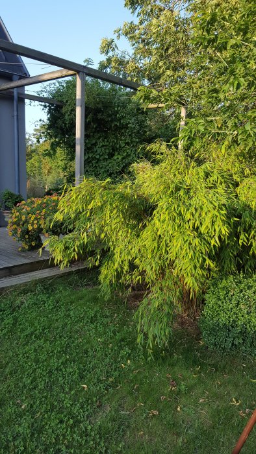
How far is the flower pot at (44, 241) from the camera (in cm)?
468.4
